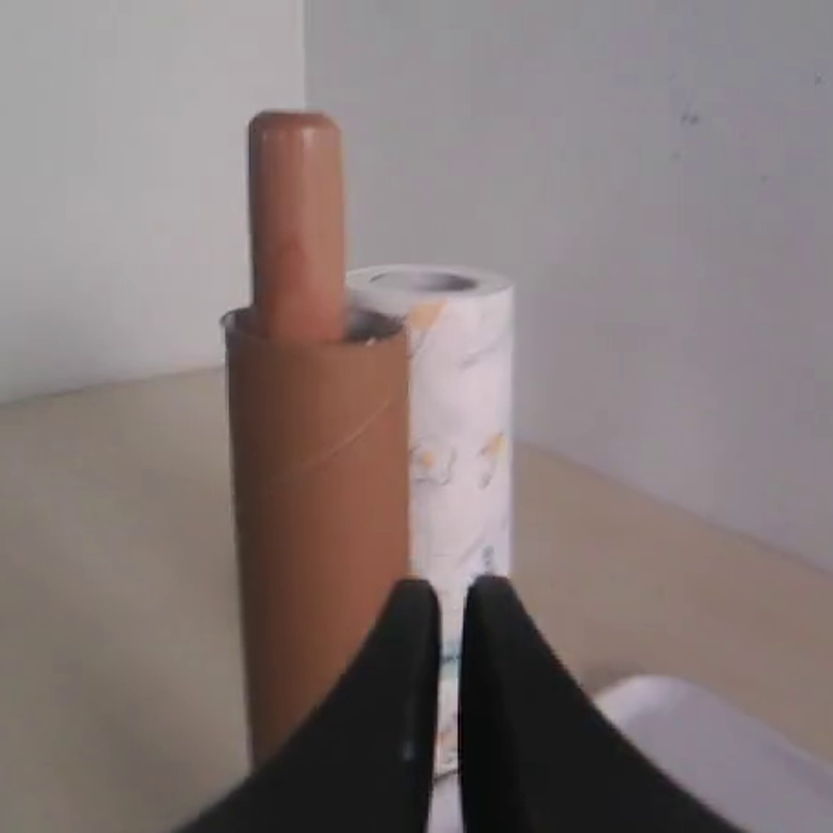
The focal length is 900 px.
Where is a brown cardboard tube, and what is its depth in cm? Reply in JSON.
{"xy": [315, 531], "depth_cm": 24.0}
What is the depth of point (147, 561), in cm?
65.5
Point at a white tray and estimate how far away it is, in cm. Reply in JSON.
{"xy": [755, 771], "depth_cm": 46.4}
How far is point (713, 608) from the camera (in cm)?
62.3
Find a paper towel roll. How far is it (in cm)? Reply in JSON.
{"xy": [460, 442], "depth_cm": 40.0}
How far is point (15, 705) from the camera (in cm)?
49.7
